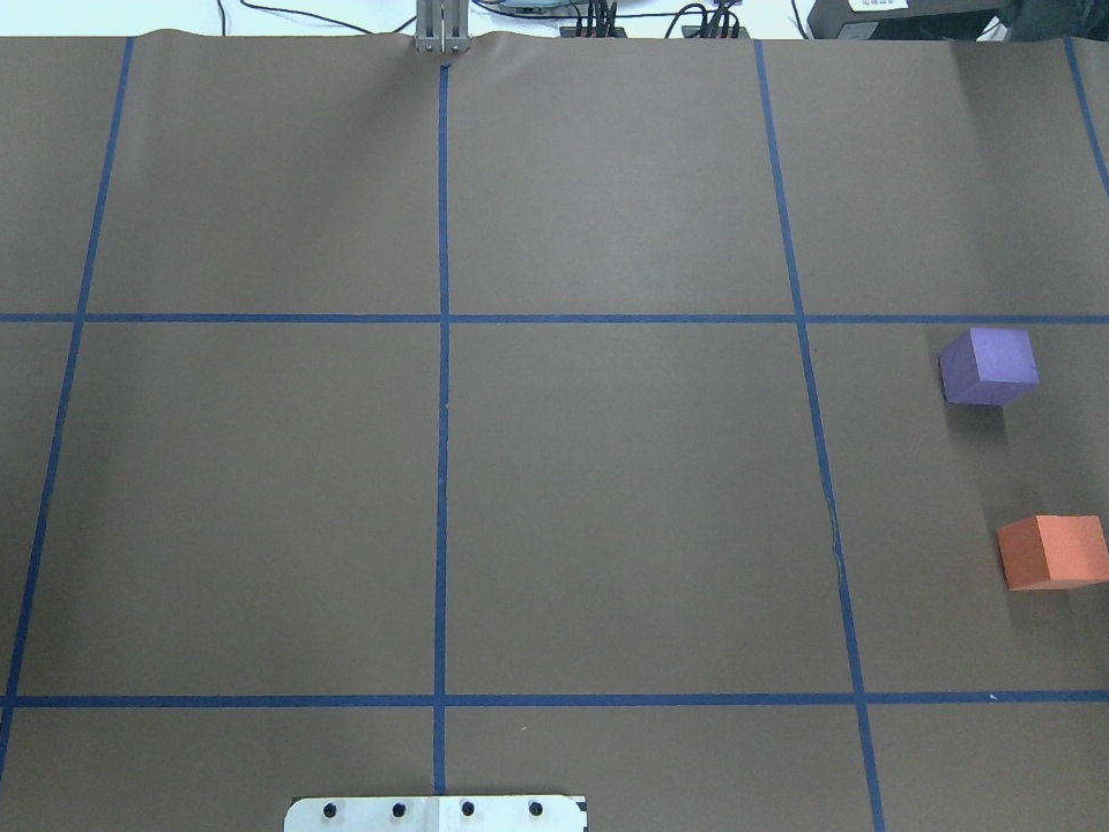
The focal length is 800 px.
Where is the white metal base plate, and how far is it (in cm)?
(443, 814), 70.5 cm
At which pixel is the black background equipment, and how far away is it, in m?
(1022, 21), 1.147 m
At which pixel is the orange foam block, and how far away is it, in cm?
(1039, 552), 75.8 cm
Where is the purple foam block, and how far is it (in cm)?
(983, 365), 82.2 cm
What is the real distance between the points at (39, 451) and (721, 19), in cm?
105.7
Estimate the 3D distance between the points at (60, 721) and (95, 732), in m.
0.035
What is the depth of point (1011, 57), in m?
1.037
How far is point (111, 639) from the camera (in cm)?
77.2
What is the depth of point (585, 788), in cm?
73.3
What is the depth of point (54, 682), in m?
0.761
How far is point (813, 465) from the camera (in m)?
0.846
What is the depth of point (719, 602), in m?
0.795
